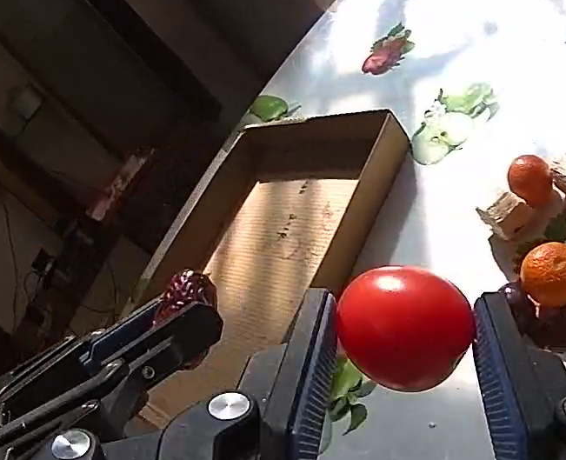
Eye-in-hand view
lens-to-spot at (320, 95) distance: 59.7 centimetres
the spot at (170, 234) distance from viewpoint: 56.8 centimetres
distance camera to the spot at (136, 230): 195.0 centimetres
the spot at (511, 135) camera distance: 36.2 centimetres
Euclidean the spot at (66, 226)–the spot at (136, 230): 40.8 centimetres
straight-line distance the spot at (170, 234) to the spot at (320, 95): 22.9 centimetres
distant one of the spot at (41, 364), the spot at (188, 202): The spot at (188, 202)
